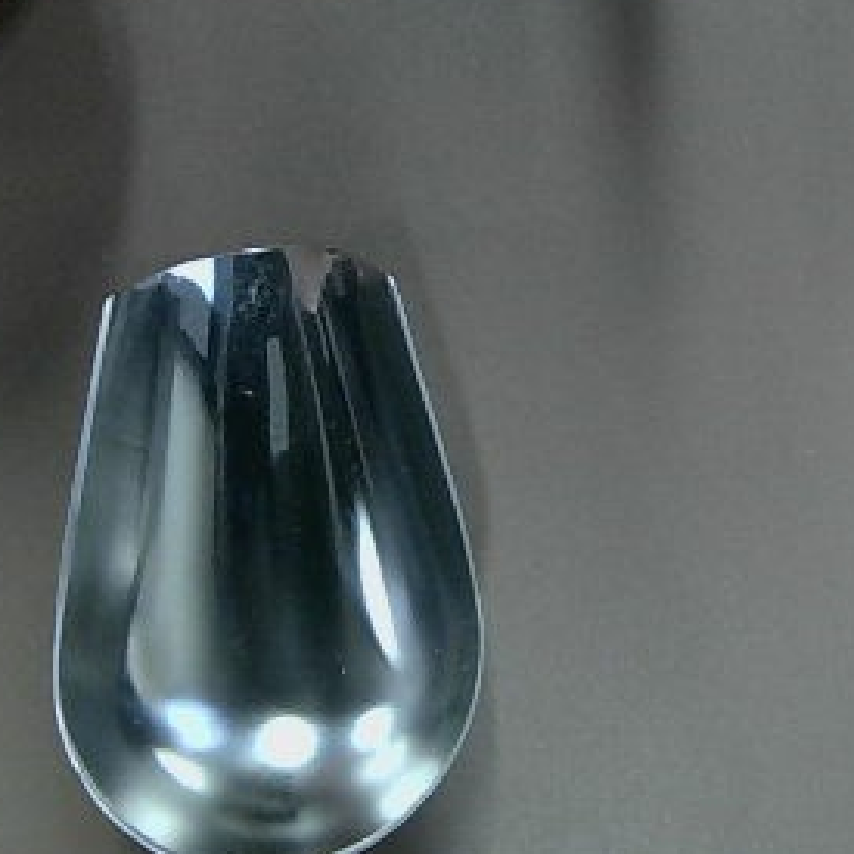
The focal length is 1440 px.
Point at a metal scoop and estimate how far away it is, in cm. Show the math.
Pixel: (271, 619)
Edges: (57, 697), (476, 697)
Span in pixels = 476 - 57 = 419 px
True span ~ 9.6 cm
Distance from the camera = focal length * true span / span in pixels = 1440 * 9.6 / 419 = 33.0 cm
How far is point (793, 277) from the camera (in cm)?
37.2
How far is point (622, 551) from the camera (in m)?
0.372
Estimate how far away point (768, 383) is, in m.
0.372
